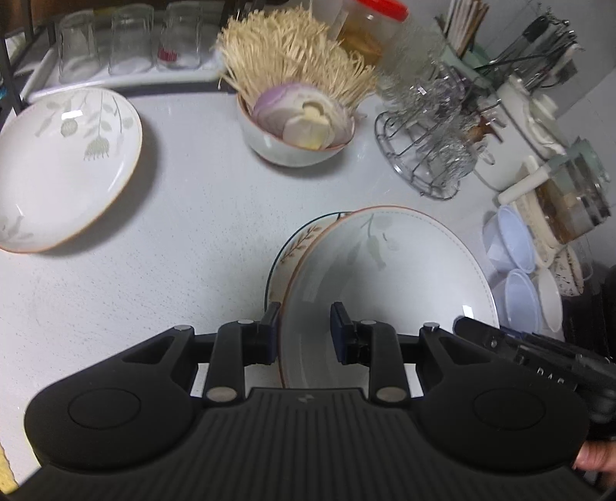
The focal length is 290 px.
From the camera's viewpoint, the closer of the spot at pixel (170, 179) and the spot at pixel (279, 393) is the spot at pixel (279, 393).
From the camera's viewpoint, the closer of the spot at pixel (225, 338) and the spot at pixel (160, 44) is the spot at pixel (225, 338).
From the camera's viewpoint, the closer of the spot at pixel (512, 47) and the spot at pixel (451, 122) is the spot at pixel (451, 122).
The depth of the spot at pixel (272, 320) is 4.6 inches.
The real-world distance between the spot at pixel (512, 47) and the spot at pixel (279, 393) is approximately 28.9 inches.
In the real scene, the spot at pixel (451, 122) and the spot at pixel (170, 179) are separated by 12.8 inches, point to point.
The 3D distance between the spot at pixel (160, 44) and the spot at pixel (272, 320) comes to 13.8 inches.
